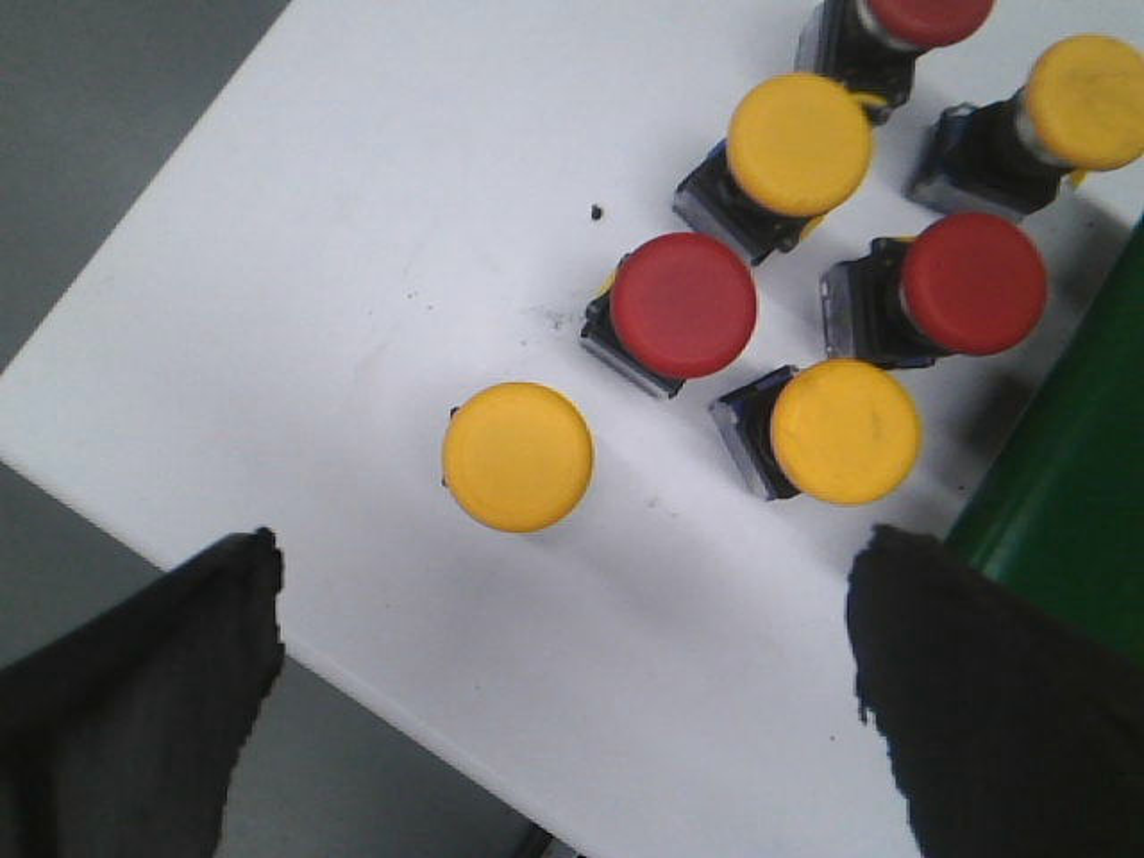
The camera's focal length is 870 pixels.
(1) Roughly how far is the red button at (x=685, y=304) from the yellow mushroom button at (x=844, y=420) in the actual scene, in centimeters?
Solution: about 5.1 centimetres
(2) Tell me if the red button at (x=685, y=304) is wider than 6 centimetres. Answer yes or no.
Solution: no
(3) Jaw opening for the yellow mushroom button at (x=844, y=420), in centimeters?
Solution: about 3.8 centimetres
